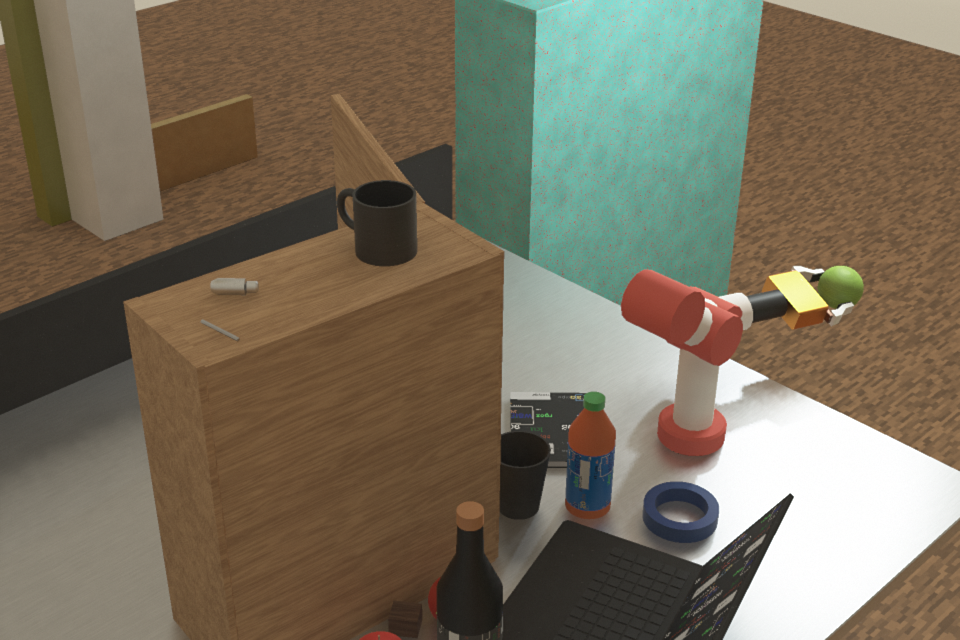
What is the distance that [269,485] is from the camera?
1.470 metres

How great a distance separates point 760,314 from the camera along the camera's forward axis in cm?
214.3

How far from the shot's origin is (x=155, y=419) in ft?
4.911

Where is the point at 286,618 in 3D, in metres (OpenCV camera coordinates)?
(-0.234, 0.360, 1.581)

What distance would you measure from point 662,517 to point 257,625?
0.603m

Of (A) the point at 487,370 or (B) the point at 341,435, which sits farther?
(A) the point at 487,370

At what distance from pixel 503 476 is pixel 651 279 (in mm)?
344

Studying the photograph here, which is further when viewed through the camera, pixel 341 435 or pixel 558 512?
pixel 558 512

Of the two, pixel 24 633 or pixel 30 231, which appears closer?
pixel 24 633

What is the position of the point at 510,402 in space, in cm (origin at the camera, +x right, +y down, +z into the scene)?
(4.9, 13.4, 212.3)

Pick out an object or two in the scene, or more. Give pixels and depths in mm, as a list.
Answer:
- plug (234,286): 1455 mm
- mug (382,225): 1497 mm

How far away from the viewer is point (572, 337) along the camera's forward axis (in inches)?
90.35

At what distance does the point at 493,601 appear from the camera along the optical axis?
4.810ft

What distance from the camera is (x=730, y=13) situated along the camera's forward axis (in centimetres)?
298.5

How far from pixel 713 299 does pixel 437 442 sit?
67.0 centimetres

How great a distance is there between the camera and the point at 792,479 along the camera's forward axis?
6.431 ft

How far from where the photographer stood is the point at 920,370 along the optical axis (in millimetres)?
3693

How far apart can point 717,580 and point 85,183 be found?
314.7cm
